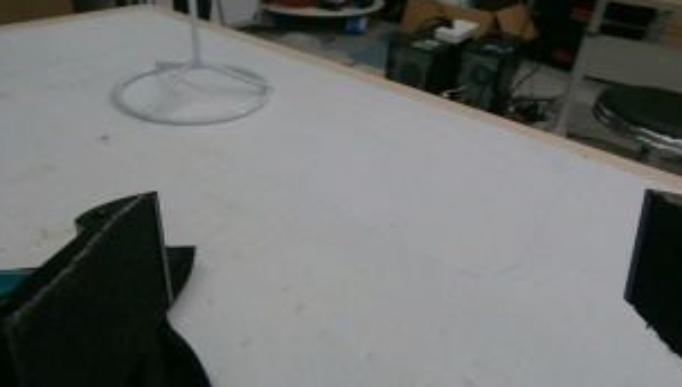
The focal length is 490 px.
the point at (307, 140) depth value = 0.39 m
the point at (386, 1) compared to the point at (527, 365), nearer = the point at (527, 365)
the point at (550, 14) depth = 2.57 m
